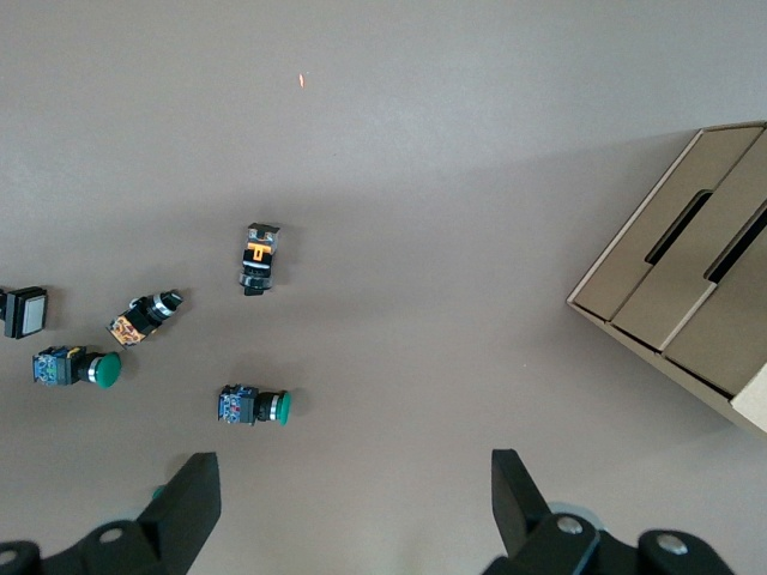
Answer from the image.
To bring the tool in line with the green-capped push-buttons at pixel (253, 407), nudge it left.
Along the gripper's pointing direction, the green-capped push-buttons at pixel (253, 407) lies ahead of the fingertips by 35.8 cm.
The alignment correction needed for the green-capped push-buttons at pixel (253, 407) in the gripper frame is 13.9 cm to the left and 11.8 cm down.
